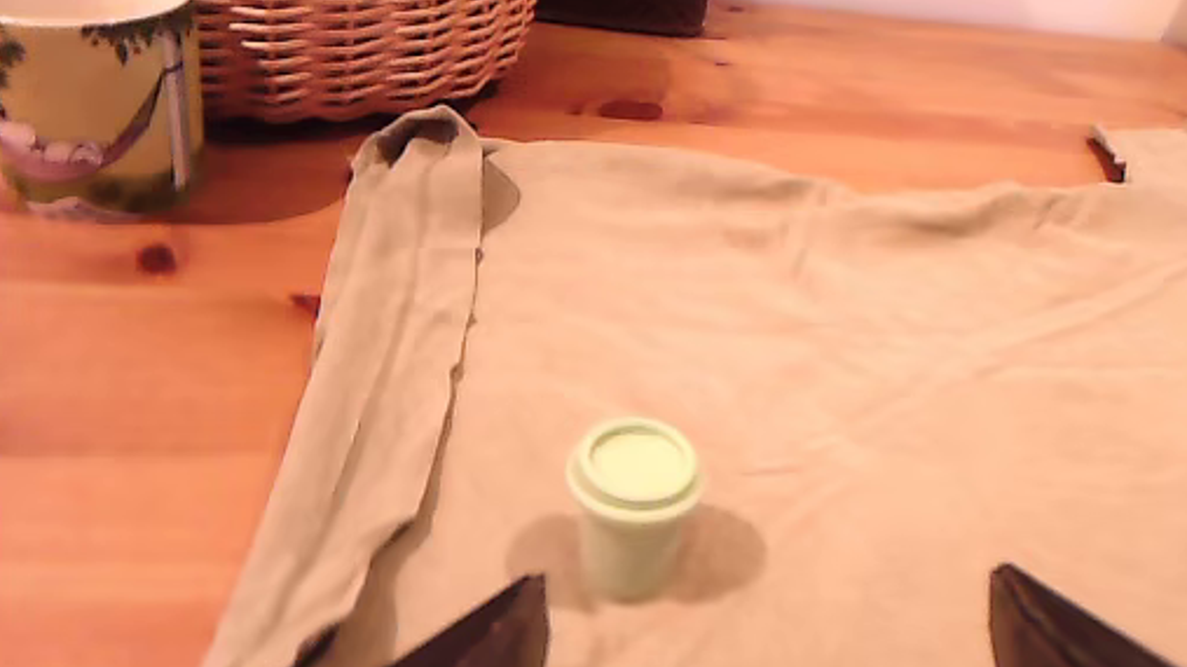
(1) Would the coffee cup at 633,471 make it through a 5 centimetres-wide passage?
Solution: Yes
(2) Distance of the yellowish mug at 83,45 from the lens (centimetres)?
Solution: 36 centimetres
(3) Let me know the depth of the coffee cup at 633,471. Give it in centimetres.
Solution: 27 centimetres
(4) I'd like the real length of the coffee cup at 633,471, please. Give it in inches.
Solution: 2 inches
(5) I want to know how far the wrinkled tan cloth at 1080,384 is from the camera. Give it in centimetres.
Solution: 41 centimetres
